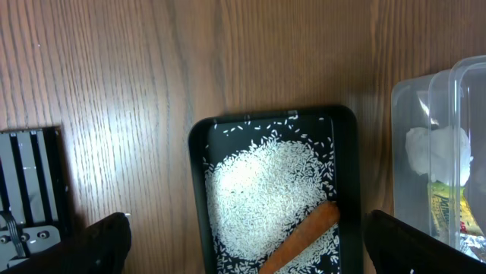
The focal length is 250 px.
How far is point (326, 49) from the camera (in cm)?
30.3
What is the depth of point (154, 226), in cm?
30.4
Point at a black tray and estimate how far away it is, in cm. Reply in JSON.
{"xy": [339, 120], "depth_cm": 30.0}
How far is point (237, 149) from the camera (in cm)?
30.3
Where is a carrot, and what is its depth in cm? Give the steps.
Pixel: (323, 217)
Edges: (292, 232), (305, 248)
Apparent size = √((305 - 292)² + (248 - 232)²) = 21 px
Actual size ≈ 2.4 cm
Depth = focal length × actual size / apparent size = 250 × 2.4 / 21 = 28.6 cm
